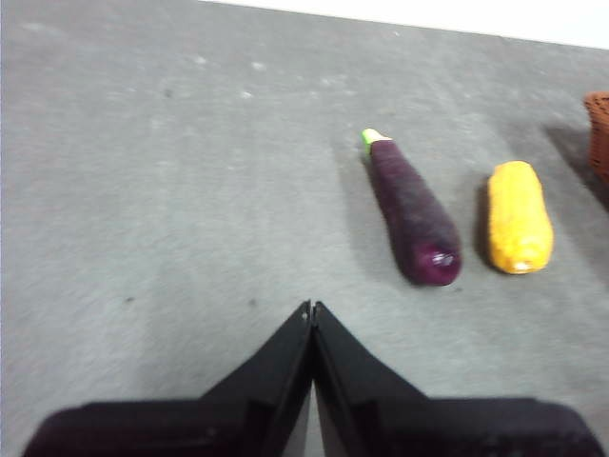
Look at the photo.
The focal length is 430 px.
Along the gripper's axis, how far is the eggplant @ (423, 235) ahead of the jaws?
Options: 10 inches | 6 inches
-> 6 inches
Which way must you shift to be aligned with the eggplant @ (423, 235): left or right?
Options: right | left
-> right
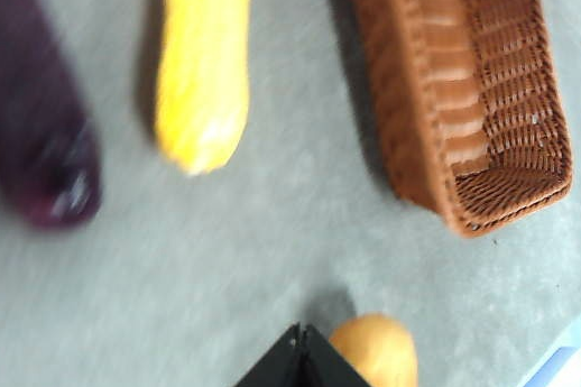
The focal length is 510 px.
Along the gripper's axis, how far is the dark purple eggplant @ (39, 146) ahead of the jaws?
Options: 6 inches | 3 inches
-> 3 inches
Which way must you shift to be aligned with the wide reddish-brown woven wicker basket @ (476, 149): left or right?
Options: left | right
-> right
